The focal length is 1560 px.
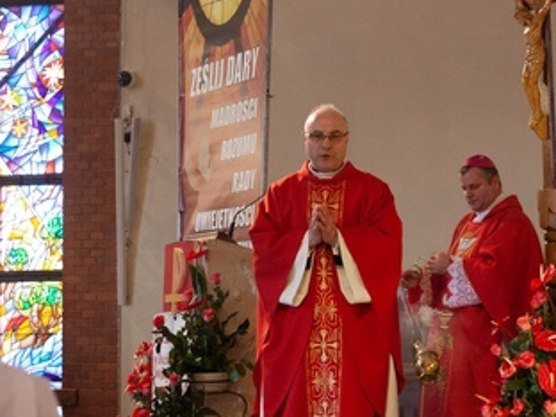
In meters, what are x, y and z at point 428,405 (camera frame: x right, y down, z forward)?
(0.75, 0.98, 7.73)

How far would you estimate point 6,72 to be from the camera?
1351 cm

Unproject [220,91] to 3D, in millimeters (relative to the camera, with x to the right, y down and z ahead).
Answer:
(-347, -702, 9404)

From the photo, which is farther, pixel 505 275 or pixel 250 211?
pixel 250 211

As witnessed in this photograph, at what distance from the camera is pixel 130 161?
486 inches

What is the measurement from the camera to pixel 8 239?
13.4 m

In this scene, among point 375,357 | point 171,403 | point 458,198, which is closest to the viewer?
point 375,357

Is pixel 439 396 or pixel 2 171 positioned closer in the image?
pixel 439 396

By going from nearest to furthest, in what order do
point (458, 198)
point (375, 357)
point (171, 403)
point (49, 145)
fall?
1. point (375, 357)
2. point (171, 403)
3. point (458, 198)
4. point (49, 145)

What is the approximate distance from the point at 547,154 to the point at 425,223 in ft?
12.9

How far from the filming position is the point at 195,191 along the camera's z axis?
31.4 ft

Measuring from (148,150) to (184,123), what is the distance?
8.52ft

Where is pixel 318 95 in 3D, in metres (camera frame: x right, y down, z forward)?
(0.30, -0.84, 11.60)

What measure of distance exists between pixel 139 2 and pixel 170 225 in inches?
71.7

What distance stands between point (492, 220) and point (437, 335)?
0.65 m

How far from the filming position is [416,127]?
1119cm

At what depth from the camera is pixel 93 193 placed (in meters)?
12.6

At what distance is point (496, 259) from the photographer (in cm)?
731

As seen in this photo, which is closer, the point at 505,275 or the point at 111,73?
the point at 505,275

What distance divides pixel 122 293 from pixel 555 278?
20.4ft

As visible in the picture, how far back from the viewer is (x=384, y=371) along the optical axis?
6.63m

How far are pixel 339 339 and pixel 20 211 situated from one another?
720 cm

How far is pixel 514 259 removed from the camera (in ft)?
24.1
